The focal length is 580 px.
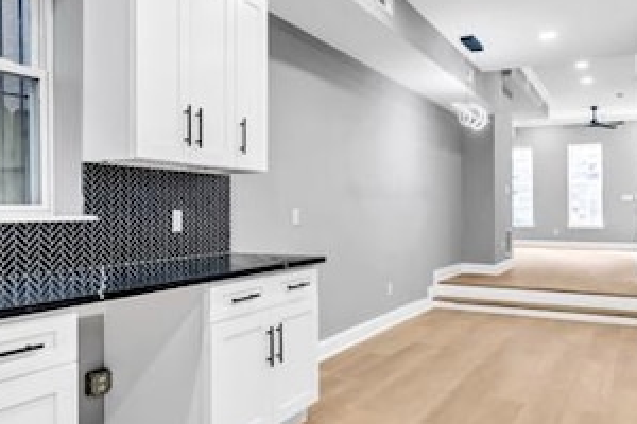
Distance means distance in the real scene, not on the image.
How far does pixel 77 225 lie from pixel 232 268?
729 mm

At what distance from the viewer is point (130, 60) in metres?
2.53

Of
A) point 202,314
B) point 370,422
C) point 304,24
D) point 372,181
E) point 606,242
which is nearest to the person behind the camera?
point 202,314

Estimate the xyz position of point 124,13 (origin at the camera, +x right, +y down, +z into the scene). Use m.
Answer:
(-0.83, -0.85, 2.54)

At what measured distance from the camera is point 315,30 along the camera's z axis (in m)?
4.43

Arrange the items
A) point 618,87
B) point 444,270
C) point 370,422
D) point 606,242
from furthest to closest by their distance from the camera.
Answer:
point 606,242 → point 618,87 → point 444,270 → point 370,422

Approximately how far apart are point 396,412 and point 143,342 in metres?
1.62

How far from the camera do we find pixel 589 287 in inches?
265

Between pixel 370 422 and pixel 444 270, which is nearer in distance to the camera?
pixel 370 422

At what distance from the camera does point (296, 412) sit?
3.09 meters

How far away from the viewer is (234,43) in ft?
10.1

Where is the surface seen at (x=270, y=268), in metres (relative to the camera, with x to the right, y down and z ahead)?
(-0.23, 0.28, 2.86)

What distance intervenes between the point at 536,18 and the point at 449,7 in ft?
2.89

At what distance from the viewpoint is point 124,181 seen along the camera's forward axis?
115 inches

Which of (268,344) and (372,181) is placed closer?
(268,344)

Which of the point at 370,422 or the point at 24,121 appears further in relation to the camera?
the point at 370,422

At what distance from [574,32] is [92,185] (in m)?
4.80

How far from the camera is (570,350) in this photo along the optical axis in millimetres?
4912

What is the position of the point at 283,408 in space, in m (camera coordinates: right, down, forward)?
(-0.18, 1.01, 2.97)

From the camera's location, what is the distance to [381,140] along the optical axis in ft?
19.0

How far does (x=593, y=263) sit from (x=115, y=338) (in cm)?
855

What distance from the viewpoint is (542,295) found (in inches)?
259

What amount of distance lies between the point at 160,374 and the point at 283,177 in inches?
75.3
